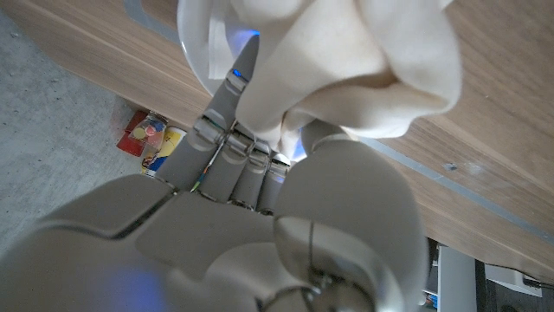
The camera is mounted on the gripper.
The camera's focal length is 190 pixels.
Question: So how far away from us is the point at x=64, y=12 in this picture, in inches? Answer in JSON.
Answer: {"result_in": 9.3}

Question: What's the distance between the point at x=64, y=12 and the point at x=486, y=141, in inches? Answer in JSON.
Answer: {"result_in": 19.9}

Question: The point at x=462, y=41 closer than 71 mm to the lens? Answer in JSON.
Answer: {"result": false}

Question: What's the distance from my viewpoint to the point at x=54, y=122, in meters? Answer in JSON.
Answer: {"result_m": 0.434}

